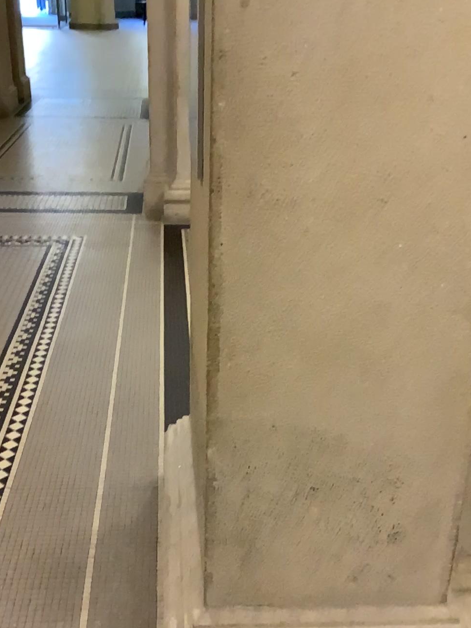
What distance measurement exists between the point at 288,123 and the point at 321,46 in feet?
0.42

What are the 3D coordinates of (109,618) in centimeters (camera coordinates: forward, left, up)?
(202, 33, -80)

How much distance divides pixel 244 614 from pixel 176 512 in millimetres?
425

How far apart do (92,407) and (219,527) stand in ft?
4.94

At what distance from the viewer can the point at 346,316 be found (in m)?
1.43

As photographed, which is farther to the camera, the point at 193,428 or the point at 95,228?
the point at 95,228

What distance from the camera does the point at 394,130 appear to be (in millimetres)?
1301

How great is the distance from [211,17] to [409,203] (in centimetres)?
45

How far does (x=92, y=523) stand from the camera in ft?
7.75

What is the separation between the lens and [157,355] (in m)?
3.40

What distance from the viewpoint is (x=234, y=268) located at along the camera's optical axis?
4.52 ft

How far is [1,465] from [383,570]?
1466mm

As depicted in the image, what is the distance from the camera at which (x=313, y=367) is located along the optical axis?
1466 millimetres

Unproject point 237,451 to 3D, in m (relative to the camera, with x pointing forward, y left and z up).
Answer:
(1.53, 0.00, -0.27)

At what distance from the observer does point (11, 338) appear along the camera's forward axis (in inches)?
140

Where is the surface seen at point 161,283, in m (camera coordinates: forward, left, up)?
(4.18, 0.40, 0.16)

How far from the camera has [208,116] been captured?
4.19ft

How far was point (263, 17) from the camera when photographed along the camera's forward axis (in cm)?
121

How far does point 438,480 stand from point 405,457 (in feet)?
0.30
